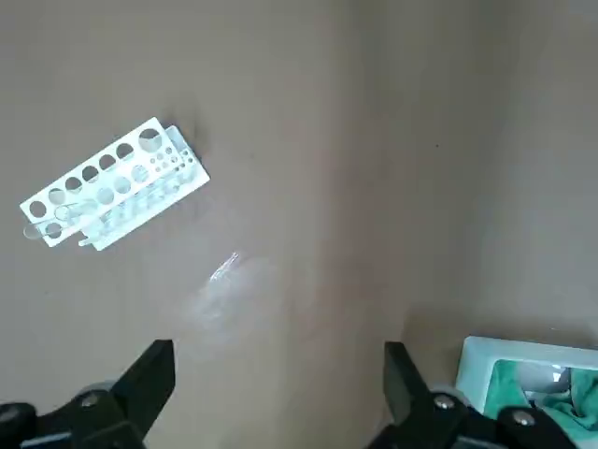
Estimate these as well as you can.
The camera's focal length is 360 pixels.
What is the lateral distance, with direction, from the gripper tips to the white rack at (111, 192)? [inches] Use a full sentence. To be in line with the white rack at (111, 192), the fingertips should slide 9.9 inches left.
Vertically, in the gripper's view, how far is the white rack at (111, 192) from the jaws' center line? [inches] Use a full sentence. The TCP, moving up or down in the tool frame to center on the white rack at (111, 192), needs to go 2.3 inches up.
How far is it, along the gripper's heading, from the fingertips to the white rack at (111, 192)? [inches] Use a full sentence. To be level with the white rack at (111, 192), the gripper must still advance 13.1 inches.
